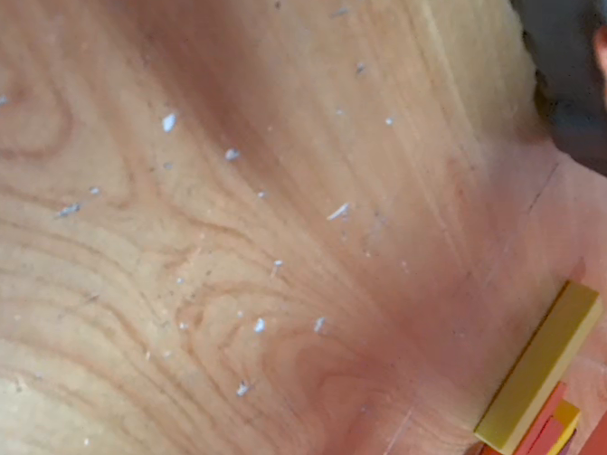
From where the picture was taken, the spare blocks located at (x=542, y=366) is about 35.4cm away.
The point at (x=492, y=39) lies at roughly 17.6cm from the camera.
The real-world distance between the point at (x=256, y=108) and the spare blocks located at (x=542, y=366) is approximately 28.2cm.
Looking at the point at (x=124, y=12) and the point at (x=256, y=108), what sits nearer the lens is the point at (x=124, y=12).
The distance from the camera to the point at (x=198, y=203) is 11.2cm.
From the point at (x=243, y=57) to the point at (x=198, y=203) it is 2.6cm.
